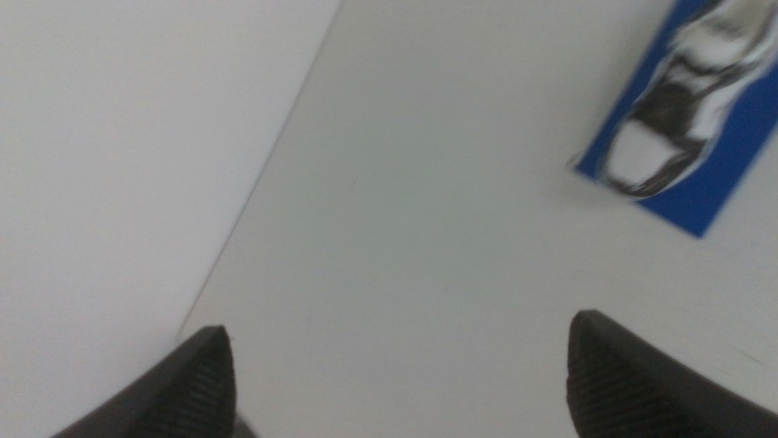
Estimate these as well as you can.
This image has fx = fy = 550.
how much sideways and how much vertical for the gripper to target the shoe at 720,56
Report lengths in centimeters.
18.5 right and 4.6 up
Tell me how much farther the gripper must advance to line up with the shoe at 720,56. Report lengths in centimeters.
22.6
